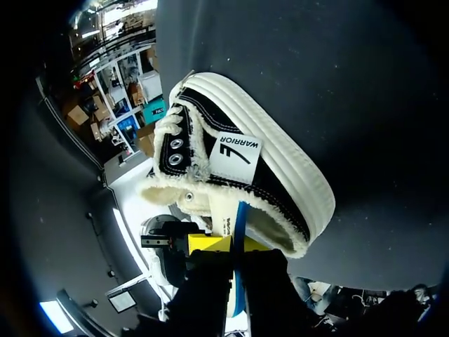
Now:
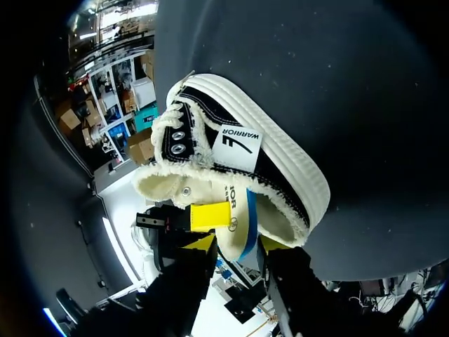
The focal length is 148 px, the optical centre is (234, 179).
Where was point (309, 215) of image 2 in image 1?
[309, 228]
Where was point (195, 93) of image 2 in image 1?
[194, 95]
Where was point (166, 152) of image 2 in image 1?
[164, 164]
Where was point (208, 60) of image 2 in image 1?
[207, 57]
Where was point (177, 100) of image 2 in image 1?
[176, 102]
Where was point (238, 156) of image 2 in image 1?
[235, 167]
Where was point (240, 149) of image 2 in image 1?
[237, 160]
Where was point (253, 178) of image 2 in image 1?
[249, 192]
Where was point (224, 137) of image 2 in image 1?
[222, 146]
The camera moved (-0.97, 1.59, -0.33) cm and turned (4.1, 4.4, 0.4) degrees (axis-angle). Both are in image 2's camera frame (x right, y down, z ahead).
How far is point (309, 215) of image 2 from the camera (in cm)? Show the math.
Same point in image 1: (309, 228)
Lens distortion: too large to triangulate
Depth by eye ≈ 9.9 cm
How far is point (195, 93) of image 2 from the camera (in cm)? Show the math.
Same point in image 1: (194, 95)
Lens distortion: too large to triangulate
Depth by eye ≈ 14.0 cm
